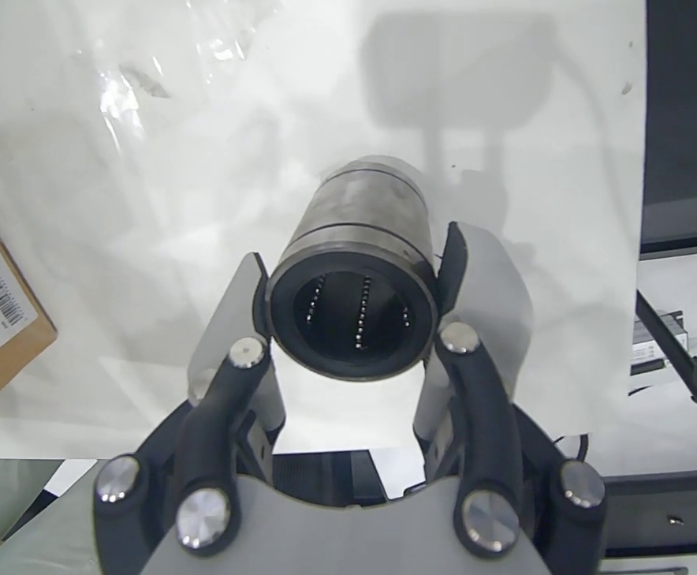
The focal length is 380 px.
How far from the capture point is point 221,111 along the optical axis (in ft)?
0.541

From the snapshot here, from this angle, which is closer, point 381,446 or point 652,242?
point 381,446

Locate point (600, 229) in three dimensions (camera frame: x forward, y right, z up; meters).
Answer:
(0.164, 0.114, 0.026)

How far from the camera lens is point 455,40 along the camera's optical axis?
134 mm

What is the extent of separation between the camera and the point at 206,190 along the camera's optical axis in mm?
189

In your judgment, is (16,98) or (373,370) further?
(16,98)

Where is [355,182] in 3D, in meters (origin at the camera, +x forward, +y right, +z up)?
(0.130, 0.001, 0.037)

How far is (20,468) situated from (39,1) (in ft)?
2.974

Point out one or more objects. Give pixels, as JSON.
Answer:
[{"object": "clear plastic bag", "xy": [185, 17]}]

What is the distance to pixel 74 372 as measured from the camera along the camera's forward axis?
11.77 inches

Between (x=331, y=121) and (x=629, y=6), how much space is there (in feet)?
0.394

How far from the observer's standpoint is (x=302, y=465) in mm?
685

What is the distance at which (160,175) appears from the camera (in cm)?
18.9

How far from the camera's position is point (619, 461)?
103.1cm

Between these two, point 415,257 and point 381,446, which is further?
point 381,446

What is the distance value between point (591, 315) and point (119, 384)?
32.8 centimetres

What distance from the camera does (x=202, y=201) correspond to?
19.3cm

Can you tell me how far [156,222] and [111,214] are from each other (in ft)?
0.089
